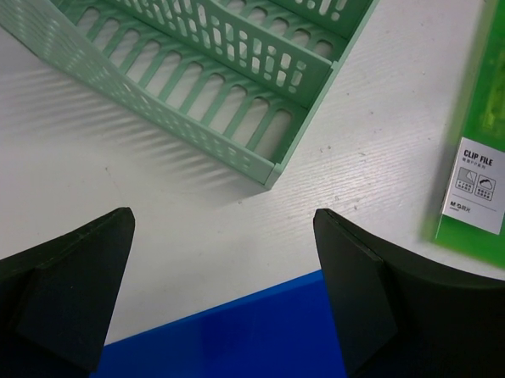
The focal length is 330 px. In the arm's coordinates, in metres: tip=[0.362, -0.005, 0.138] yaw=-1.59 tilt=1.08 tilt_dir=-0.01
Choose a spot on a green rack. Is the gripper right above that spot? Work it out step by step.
Green rack: at (270, 36)
Where the gripper would land: (232, 228)
Offset right in the picture ~ 0.030 m
Offset up in the picture ~ 0.127 m
Picture right, in the arm's axes = (cos(yaw), sin(yaw)) = (cos(-1.59), sin(-1.59)) = (-0.019, -1.000)
Picture up, in the arm's axes = (-sin(yaw), cos(yaw)) = (1.000, -0.019)
Move = offset right * picture right + offset up * picture up = 0.030 * (-0.019, -1.000) + 0.127 * (1.000, -0.019) = (0.126, -0.032) m
Goal = tip + move = (0.362, -0.005) + (0.126, -0.032) = (0.488, -0.037) m
Distance to move = sqrt(0.126**2 + (-0.032)**2) = 0.130 m
Lined up (within 0.02 m)? 0.130 >= 0.02, so no
